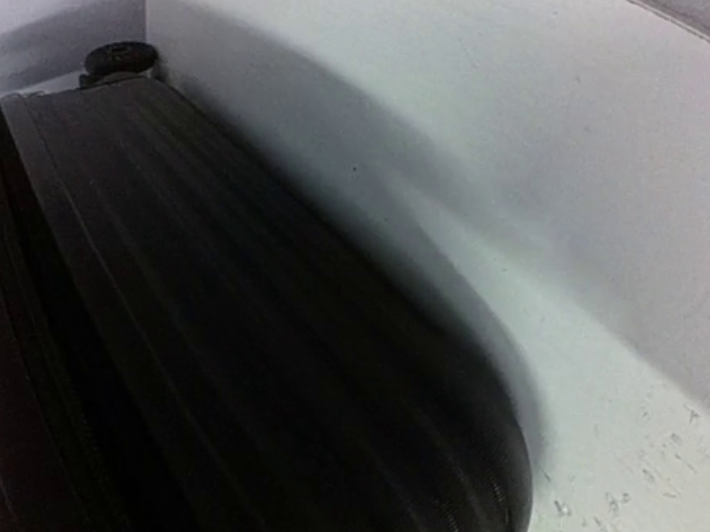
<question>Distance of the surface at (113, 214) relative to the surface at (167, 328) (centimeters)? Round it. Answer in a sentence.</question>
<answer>The surface at (167, 328) and the surface at (113, 214) are 6 cm apart.</answer>
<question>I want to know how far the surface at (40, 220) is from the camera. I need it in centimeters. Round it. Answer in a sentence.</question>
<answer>The distance between the lens and the surface at (40, 220) is 17 cm.</answer>
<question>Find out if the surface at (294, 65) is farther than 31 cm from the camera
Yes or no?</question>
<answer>no</answer>
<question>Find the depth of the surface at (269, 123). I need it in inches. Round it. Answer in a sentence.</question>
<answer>The surface at (269, 123) has a depth from the camera of 10 in.</answer>
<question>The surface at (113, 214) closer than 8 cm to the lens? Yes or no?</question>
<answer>no</answer>
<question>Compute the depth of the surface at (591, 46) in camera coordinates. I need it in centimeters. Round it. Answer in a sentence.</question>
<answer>Looking through the camera, the surface at (591, 46) is about 12 cm away.</answer>
